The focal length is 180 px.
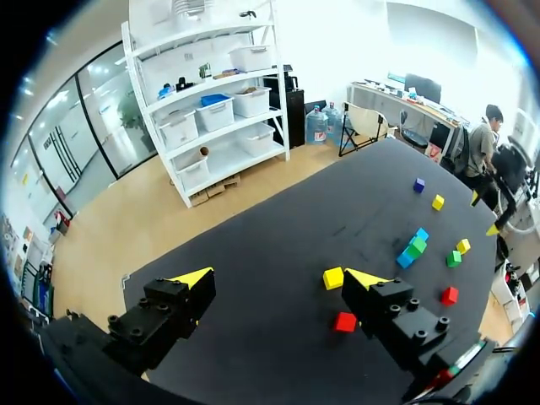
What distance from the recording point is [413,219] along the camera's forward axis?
1.213 feet

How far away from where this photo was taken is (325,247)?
350 millimetres

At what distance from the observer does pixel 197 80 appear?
115.2 cm

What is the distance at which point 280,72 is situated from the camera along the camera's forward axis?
117.8 cm

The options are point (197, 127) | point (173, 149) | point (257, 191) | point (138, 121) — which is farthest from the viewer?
point (138, 121)

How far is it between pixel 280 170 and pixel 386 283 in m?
1.709

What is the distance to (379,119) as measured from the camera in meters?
1.202

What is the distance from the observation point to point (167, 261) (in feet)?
1.129

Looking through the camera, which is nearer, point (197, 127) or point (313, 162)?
point (197, 127)

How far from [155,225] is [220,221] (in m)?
0.686

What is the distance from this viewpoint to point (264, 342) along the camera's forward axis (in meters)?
0.233

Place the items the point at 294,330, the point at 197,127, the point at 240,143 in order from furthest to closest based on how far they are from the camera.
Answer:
the point at 240,143
the point at 197,127
the point at 294,330

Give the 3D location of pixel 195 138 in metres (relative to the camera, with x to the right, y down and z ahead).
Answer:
(-0.628, -0.513, 1.178)

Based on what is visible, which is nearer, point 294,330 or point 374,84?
point 294,330

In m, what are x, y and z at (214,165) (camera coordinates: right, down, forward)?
(-0.599, -0.384, 1.580)

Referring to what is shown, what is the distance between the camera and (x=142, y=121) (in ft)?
6.529

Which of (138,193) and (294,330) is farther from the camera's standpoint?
(138,193)

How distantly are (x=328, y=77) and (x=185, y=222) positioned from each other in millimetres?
2520

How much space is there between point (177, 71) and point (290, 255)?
5.751ft

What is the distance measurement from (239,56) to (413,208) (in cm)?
148.2

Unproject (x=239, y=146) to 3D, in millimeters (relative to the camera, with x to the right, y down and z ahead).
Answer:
(-408, -630, 1764)

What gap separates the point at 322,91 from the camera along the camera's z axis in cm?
205.3

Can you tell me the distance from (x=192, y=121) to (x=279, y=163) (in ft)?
3.266
